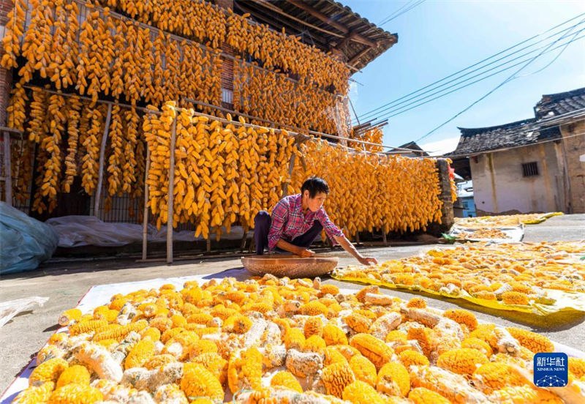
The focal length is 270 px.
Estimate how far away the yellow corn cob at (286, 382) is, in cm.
80.9
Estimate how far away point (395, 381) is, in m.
0.804
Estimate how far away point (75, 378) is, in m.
0.813
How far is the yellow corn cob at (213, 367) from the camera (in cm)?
91.6
